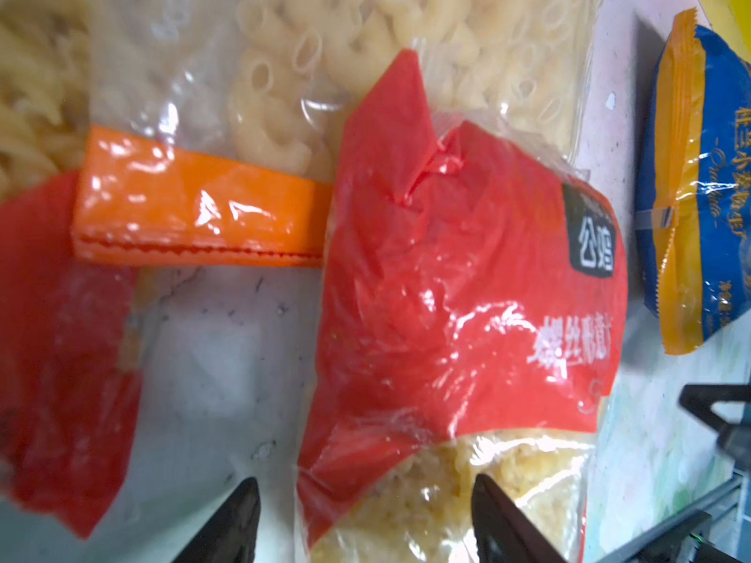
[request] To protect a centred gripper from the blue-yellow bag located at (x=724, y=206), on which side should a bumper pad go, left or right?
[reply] Right.
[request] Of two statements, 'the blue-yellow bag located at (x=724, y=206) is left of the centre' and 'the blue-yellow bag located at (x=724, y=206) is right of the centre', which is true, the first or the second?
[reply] The second.
